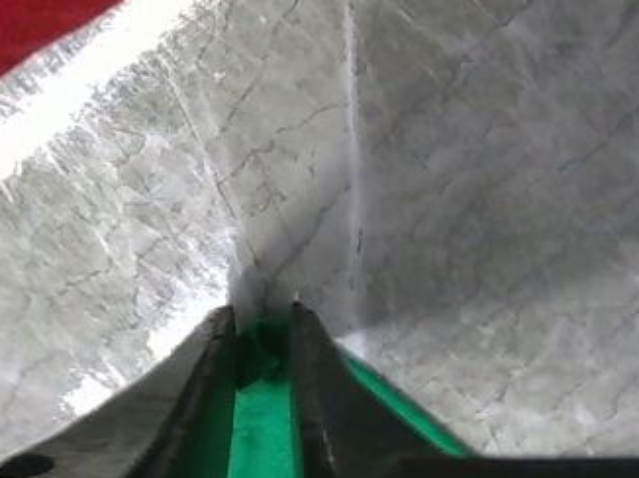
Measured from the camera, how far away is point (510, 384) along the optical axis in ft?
0.496

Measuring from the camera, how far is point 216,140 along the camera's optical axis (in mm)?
133

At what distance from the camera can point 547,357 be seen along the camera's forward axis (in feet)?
0.480

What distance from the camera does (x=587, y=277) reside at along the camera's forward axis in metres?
0.136

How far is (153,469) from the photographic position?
0.247ft

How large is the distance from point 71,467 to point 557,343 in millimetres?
98

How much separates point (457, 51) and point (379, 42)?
0.012 m

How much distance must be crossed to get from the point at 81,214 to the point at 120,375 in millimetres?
40

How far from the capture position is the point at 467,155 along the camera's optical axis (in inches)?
5.04

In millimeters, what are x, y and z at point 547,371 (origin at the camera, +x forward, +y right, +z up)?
(148, 43, -25)

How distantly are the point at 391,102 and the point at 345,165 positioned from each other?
0.045ft

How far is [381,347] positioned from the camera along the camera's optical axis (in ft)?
0.497

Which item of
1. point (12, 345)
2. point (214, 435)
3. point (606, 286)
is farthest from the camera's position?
point (12, 345)

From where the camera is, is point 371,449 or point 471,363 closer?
point 371,449

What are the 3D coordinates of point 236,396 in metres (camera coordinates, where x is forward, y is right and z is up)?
(0.156, -0.017, -0.032)

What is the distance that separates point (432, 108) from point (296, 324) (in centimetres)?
4.3

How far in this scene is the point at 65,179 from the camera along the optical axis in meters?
0.142

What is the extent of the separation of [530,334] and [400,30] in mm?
62

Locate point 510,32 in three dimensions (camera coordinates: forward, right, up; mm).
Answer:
(117, 29, 31)

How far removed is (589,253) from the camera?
134 mm

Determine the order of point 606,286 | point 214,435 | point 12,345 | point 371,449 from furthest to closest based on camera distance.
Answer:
point 12,345 → point 606,286 → point 214,435 → point 371,449

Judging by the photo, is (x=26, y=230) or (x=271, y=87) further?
(x=26, y=230)
